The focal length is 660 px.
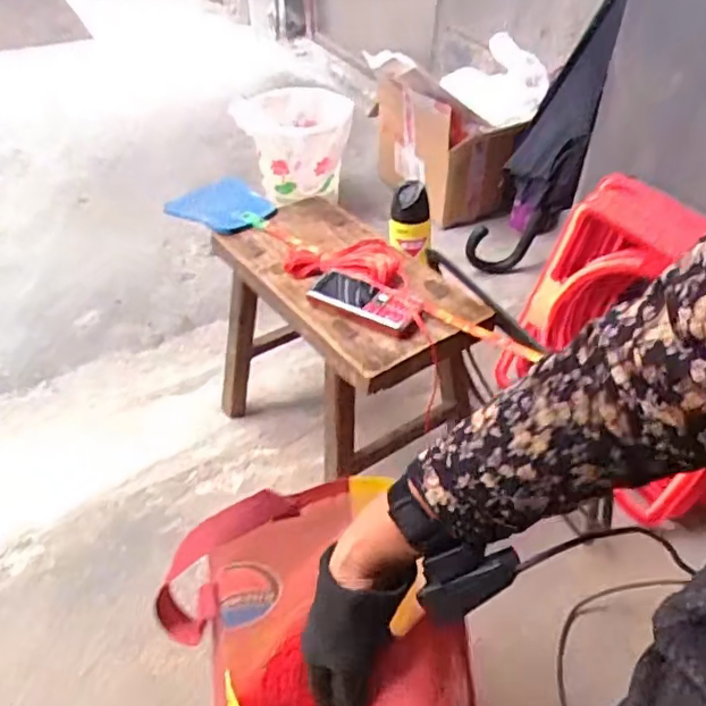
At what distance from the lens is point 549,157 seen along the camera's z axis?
40.97 inches

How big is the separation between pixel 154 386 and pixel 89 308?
24.1 cm

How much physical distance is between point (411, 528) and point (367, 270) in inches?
14.59

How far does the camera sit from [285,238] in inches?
33.70

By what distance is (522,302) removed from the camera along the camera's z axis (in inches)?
44.44

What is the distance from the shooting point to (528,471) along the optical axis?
1.282 ft

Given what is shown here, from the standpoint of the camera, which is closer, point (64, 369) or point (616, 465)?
point (616, 465)

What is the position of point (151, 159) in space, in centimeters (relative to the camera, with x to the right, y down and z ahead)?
(-52.1, -50.0, 169.4)

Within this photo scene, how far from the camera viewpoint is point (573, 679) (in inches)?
28.79

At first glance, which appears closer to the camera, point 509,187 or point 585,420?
point 585,420

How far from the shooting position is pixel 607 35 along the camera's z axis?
2.883ft

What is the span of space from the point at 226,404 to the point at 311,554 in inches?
17.29

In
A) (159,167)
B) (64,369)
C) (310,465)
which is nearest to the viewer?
(310,465)

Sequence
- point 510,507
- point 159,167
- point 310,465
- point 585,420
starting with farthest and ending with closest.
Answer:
1. point 159,167
2. point 310,465
3. point 510,507
4. point 585,420

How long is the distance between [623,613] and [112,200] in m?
1.367

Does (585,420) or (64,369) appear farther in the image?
(64,369)

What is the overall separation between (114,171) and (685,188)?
1.332 m

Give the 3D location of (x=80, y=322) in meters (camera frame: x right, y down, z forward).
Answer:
(-0.500, -0.055, 1.199)

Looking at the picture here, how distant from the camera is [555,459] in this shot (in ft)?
1.255

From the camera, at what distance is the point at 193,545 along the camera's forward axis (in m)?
0.523

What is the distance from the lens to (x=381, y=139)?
59.04 inches

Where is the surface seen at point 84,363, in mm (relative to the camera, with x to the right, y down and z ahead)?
(-469, 19, 1146)

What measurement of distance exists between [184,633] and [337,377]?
0.968 ft
